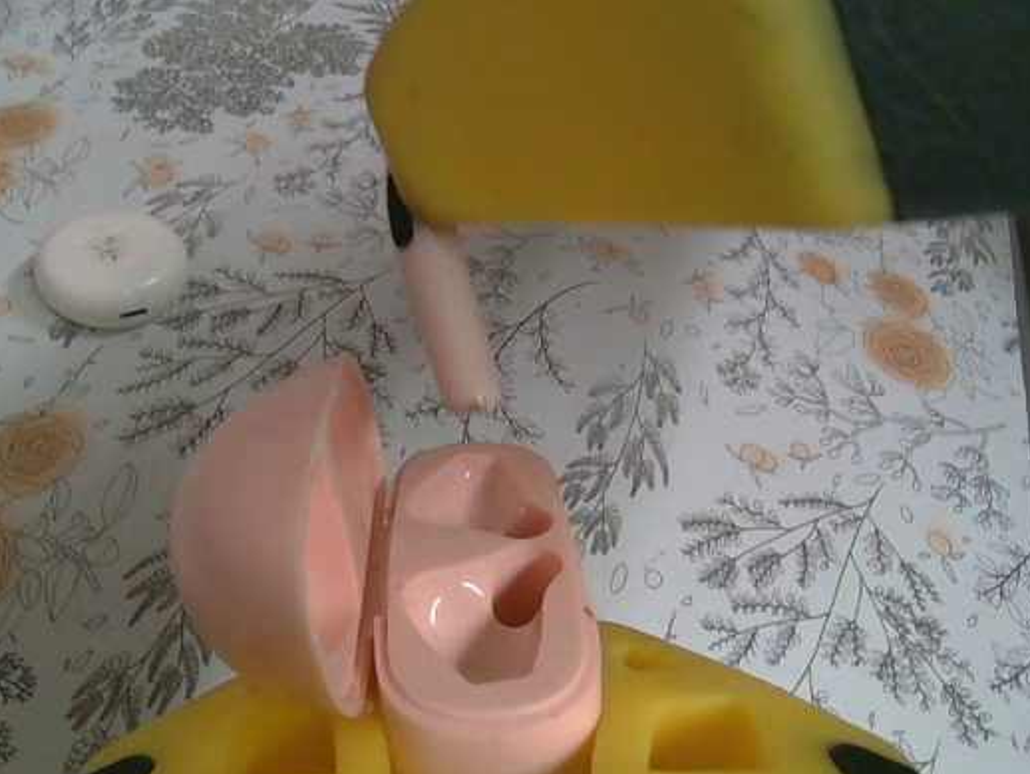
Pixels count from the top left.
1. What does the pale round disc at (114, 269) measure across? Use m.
0.050
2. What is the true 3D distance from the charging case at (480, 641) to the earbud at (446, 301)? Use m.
0.032
